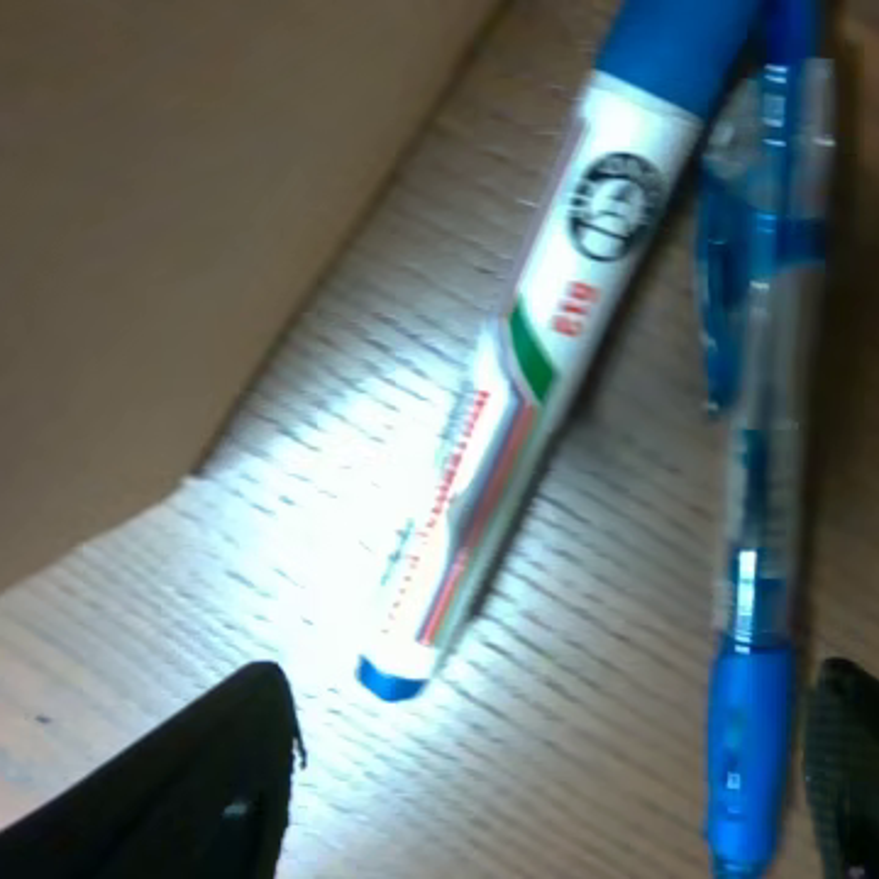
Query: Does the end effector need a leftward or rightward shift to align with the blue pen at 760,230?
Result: Confirmed: right.
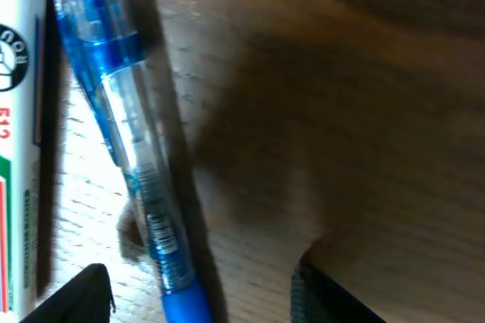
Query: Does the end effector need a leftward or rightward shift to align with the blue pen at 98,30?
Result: Confirmed: left.
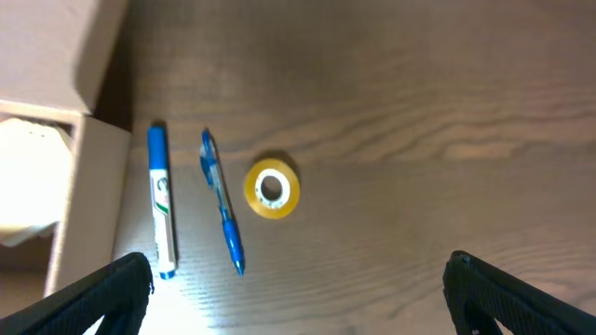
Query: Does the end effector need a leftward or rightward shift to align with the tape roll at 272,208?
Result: Confirmed: left.
